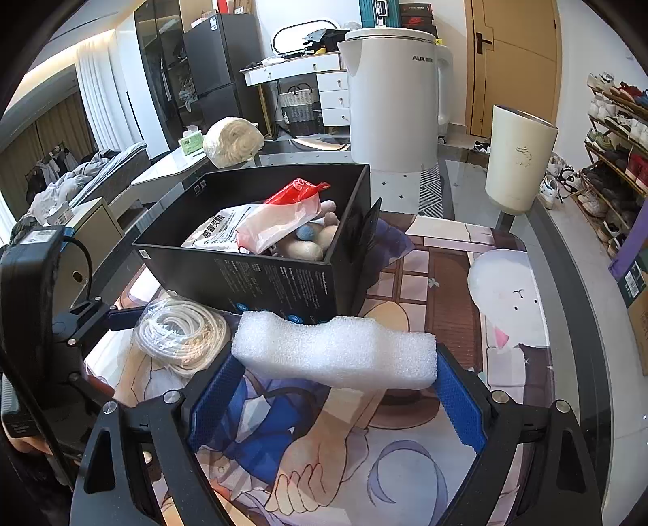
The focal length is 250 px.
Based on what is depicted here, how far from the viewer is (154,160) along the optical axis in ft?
4.781

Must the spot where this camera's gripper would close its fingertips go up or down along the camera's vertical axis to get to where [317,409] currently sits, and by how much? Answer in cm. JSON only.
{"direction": "down", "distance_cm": 4.3}

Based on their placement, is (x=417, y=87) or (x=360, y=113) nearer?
(x=417, y=87)

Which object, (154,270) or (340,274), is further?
(154,270)

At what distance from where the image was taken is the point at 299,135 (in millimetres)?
1945

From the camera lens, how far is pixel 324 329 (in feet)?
0.338

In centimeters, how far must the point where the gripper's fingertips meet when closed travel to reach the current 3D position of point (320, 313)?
2.7

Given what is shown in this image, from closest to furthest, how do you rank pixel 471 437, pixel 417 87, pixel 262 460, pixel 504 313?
pixel 471 437, pixel 262 460, pixel 504 313, pixel 417 87

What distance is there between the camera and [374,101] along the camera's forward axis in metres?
0.272

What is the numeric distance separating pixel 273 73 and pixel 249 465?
89.90 inches

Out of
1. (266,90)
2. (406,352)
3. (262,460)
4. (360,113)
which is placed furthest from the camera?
(266,90)

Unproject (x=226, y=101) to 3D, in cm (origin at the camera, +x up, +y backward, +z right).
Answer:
(163.0, -166.5, -100.1)

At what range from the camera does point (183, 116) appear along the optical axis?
189.6cm

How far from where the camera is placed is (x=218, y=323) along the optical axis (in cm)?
17.6

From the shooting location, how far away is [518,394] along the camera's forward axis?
0.403ft

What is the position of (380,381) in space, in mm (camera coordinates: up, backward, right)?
(-41, -95, 18)

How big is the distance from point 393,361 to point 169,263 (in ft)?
0.546

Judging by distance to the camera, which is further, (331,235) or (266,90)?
(266,90)

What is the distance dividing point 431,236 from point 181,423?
242 mm

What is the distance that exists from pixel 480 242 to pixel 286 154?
38.6 cm

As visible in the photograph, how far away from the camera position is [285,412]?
0.455 feet

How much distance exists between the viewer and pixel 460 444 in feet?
0.367

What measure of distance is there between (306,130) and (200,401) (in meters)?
2.266

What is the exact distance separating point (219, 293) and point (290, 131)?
2.317 m

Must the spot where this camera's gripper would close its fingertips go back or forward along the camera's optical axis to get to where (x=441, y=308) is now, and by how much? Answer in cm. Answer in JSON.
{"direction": "forward", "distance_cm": 4.8}

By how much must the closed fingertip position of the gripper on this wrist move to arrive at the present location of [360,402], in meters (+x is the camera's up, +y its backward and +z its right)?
(-0.038, -0.010, 0.014)

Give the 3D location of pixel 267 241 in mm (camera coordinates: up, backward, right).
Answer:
(23, -140, -40)
